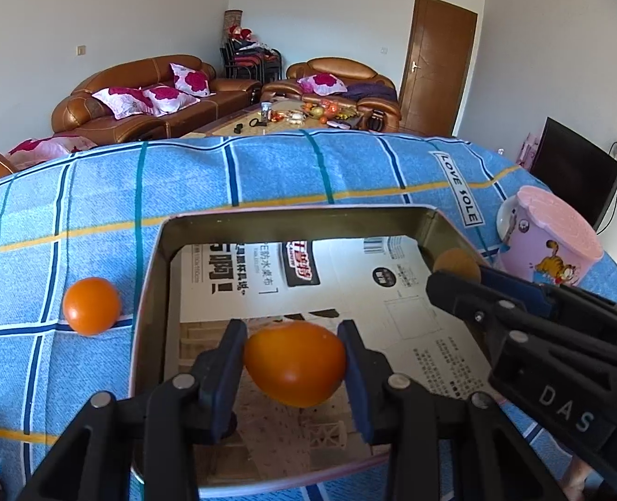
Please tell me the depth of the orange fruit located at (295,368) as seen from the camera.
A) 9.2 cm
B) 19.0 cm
A
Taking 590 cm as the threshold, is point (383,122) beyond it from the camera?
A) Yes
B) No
B
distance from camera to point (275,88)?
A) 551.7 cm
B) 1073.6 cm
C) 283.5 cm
C
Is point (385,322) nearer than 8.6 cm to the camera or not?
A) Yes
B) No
B
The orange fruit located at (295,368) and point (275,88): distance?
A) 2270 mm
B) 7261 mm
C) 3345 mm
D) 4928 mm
C
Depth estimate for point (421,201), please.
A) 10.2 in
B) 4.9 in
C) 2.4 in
A
